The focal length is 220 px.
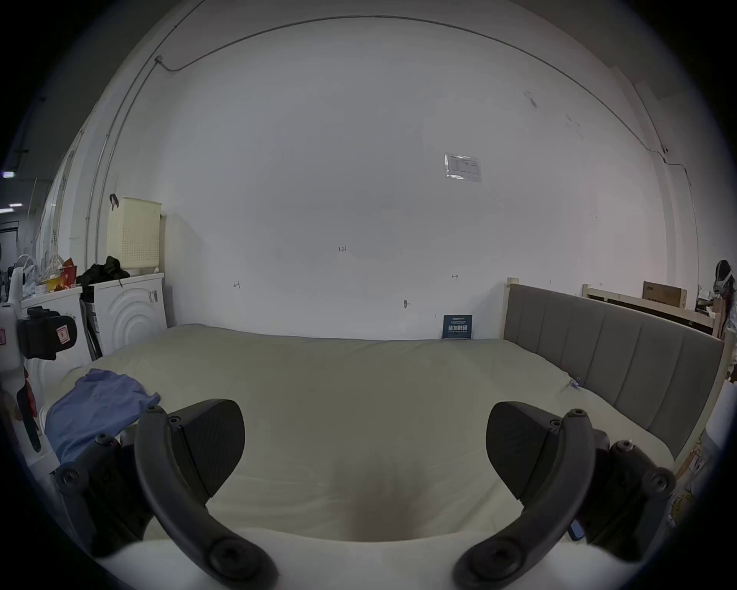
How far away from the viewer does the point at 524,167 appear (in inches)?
40.02

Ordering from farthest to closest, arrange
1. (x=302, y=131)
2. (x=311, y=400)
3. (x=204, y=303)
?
(x=204, y=303) → (x=302, y=131) → (x=311, y=400)

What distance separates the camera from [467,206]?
3.500 ft

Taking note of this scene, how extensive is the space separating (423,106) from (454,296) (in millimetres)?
1168

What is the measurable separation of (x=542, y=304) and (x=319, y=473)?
1001mm

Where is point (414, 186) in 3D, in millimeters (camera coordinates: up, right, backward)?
(579, 243, -1056)

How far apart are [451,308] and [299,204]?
1000 mm

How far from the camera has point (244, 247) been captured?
1101 mm

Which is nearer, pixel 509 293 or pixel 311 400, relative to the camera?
pixel 311 400

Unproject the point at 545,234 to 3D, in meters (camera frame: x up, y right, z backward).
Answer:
(0.394, 1.148, -1.077)

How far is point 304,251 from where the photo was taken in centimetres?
110.4

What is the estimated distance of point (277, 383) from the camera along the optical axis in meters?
0.632

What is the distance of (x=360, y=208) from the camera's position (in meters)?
1.074

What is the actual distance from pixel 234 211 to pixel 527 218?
5.817ft

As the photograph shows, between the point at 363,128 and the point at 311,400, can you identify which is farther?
the point at 363,128

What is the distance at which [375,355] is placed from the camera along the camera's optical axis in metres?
0.910

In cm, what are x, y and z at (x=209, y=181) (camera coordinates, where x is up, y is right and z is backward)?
(73.9, -102.8, -103.6)

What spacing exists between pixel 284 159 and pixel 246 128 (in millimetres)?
436

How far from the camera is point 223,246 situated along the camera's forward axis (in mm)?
1099

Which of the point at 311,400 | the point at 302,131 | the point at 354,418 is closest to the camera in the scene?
the point at 354,418

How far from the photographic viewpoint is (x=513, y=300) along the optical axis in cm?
100.8

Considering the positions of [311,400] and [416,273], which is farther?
[416,273]

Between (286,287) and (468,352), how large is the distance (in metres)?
0.975
